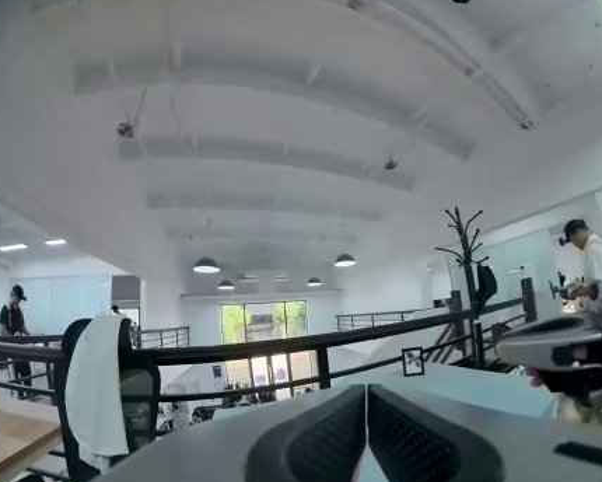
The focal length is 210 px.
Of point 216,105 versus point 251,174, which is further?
point 251,174

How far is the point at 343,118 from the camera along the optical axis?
2948mm

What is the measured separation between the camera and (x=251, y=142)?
3.504m

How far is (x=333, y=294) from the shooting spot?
6789 millimetres

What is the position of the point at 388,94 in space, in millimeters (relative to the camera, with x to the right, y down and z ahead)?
(1010, -1987, 2424)

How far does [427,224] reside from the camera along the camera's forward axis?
3947mm

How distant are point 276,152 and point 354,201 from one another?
7.173 ft

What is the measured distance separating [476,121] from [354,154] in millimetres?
2118

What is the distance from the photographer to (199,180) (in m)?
4.237

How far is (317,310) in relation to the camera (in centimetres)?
676.5

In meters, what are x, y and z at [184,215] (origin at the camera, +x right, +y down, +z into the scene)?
(-2.733, -0.648, 4.995)

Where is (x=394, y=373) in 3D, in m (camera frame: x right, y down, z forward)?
(0.485, 0.735, 0.940)

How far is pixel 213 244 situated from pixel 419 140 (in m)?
5.813

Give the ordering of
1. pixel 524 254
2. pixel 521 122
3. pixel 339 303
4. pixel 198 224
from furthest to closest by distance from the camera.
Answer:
pixel 339 303
pixel 198 224
pixel 524 254
pixel 521 122

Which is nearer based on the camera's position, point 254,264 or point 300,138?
point 300,138

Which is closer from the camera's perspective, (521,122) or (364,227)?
(521,122)

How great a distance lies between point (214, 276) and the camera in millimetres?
6867

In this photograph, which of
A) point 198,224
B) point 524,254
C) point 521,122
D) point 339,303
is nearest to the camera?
point 521,122

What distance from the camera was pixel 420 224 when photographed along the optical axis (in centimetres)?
414.7

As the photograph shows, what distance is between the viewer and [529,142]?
1894mm

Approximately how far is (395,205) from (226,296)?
5800 mm

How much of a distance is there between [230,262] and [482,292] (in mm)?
6695

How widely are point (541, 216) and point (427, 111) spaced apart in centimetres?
242.1
